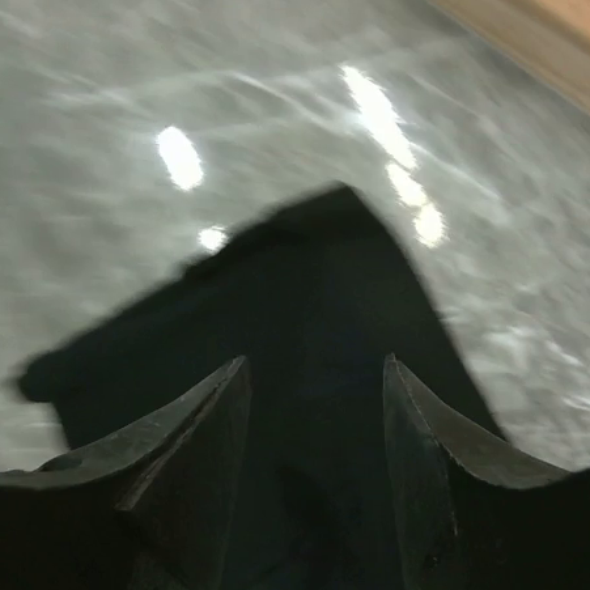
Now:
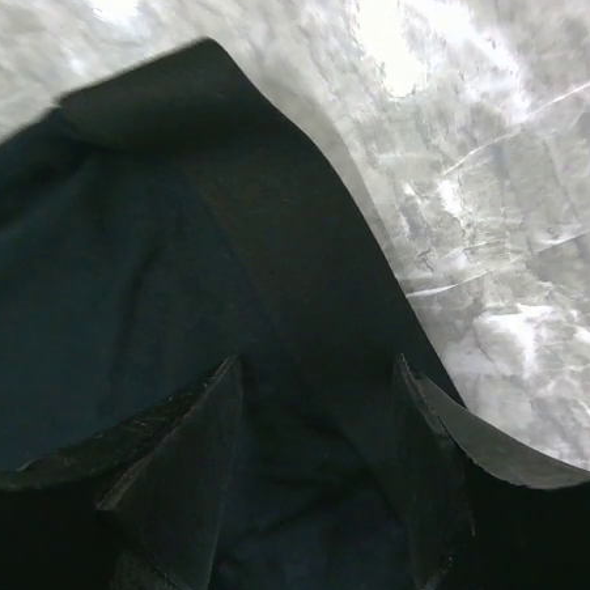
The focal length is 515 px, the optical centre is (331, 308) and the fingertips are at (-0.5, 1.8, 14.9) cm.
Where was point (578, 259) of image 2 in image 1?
[543, 299]
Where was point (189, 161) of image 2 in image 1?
[333, 246]
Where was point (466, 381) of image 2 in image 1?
[479, 377]
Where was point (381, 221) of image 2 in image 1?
[425, 277]
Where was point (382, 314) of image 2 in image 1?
[424, 334]
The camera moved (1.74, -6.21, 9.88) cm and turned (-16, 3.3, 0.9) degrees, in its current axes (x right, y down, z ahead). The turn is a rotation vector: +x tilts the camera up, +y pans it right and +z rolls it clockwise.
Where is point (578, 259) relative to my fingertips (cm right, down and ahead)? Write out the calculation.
In image 1: (543, 299)
Lens distortion: small
With the camera's turn undone = (543, 299) rotated by (16, -3.3, -0.9) degrees = (516, 149)
Parallax in y = 149 - 259 = -110 px
Pixels from centre = 149 - 308 = -159 px
Depth = (focal length * move down - pixels from centre * move ahead) / parallax = (515 * (-6.21) - (-159) * 9.88) / (-110) = (-3198.15 - (-1570.92)) / (-110) = -1627.23 / (-110) = 14.8 cm
Right of the camera = (x - centre x) * depth / focal length = (578 - 331) * 14.8 / 515 = 7.1 cm
Down from the camera = (y - centre y) * depth / focal length = (259 - 308) * 14.8 / 515 = -1.4 cm
Offset = (right, down, depth) - fingertips = (7.1, -1.4, 14.8) - (-0.5, 1.8, 14.9) = (7.6, -3.2, -0.1) cm
Between the fingers? no
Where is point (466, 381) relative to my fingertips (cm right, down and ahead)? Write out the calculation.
In image 1: (479, 377)
Lens distortion: small
With the camera's turn undone = (479, 377) rotated by (16, -3.3, -0.9) degrees = (447, 230)
Parallax in y = 230 - 381 = -151 px
Pixels from centre = 230 - 308 = -78 px
Depth = (focal length * move down - pixels from centre * move ahead) / parallax = (515 * (-6.21) - (-78) * 9.88) / (-151) = (-3198.15 - (-770.64)) / (-151) = -2427.51 / (-151) = 16.1 cm
Right of the camera = (x - centre x) * depth / focal length = (466 - 331) * 16.1 / 515 = 4.2 cm
Down from the camera = (y - centre y) * depth / focal length = (381 - 308) * 16.1 / 515 = 2.3 cm
Offset = (right, down, depth) - fingertips = (4.2, 2.3, 16.1) - (-0.5, 1.8, 14.9) = (4.7, 0.5, 1.2) cm
Between the fingers? maybe
